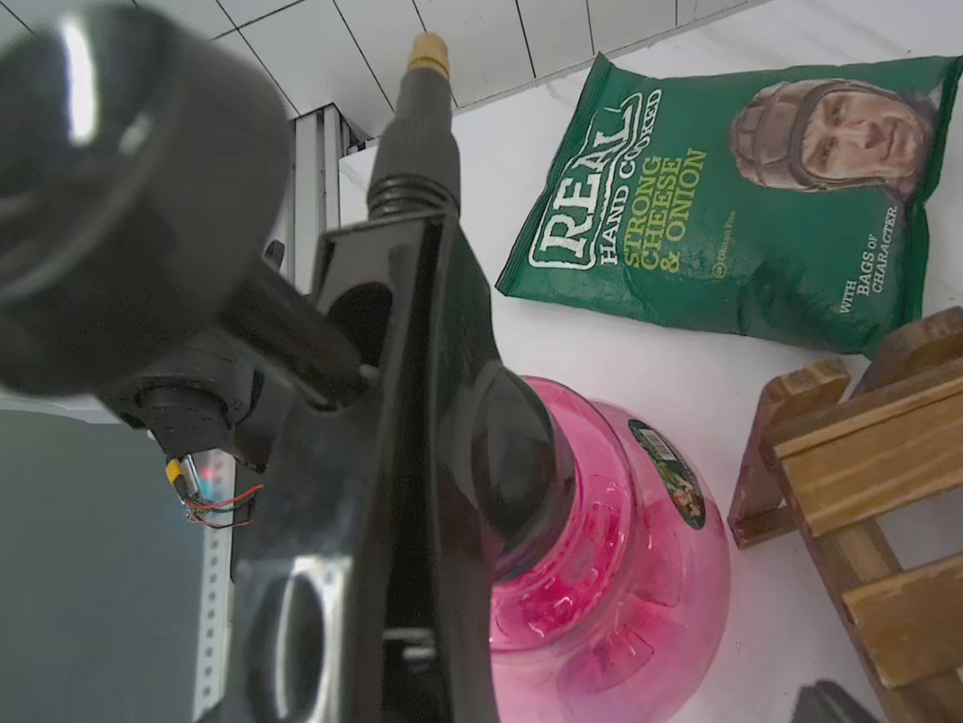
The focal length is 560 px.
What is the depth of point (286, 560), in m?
0.066
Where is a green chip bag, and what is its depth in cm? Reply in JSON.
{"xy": [732, 208], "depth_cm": 32.9}
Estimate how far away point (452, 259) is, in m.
0.097
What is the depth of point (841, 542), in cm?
16.7
